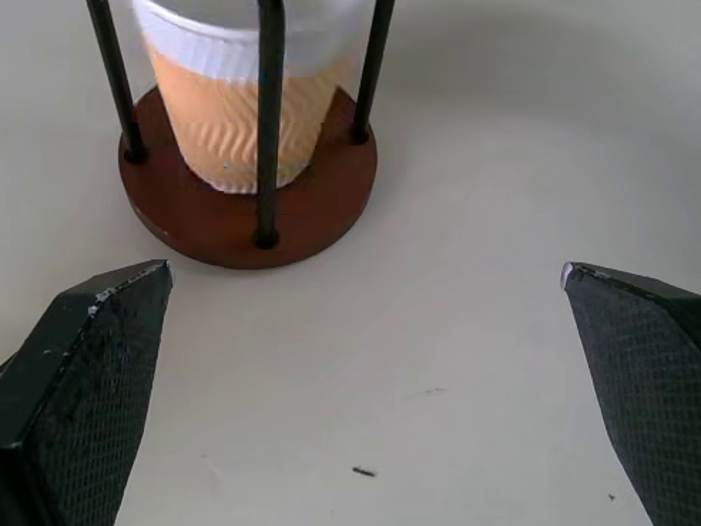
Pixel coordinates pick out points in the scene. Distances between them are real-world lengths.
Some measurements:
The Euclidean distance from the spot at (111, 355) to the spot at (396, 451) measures five inches.
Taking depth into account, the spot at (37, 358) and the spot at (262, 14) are four inches apart.
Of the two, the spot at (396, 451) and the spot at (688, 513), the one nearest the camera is the spot at (688, 513).
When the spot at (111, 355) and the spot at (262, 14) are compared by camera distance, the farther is the spot at (262, 14).
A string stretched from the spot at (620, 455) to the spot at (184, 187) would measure seven inches.
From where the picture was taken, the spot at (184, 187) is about eight inches away.
